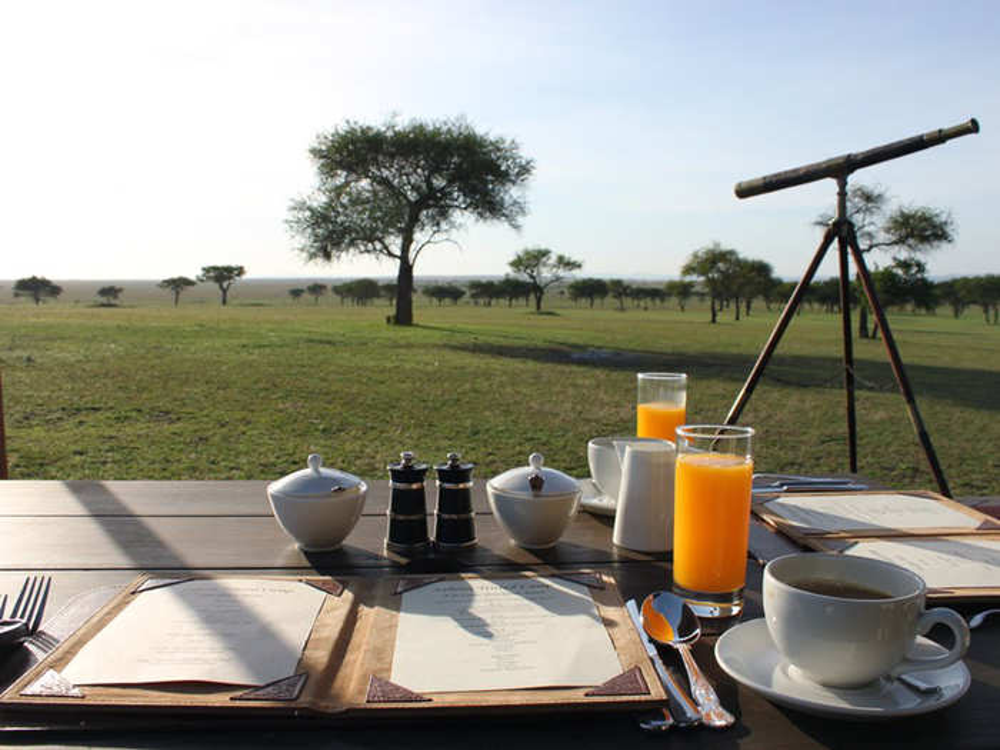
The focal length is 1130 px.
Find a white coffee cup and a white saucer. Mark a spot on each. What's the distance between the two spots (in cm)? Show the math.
White coffee cup: pixel (852, 619), depth ≈ 65.7 cm
White saucer: pixel (839, 702), depth ≈ 66.0 cm
Offset in the image plane ≈ 4.9 cm
Depth offset = 66.0 − 65.7 = 0.3 cm
Distance = √(offset in the image plane² + depth offset²) = √(4.9² + 0.3²) = 4.9 cm
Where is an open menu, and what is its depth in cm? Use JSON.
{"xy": [349, 646], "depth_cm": 72.8}
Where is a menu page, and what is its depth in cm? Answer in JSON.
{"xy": [203, 633], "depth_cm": 73.7}
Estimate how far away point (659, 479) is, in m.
0.934
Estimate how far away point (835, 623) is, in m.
0.661
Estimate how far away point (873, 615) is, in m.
0.656
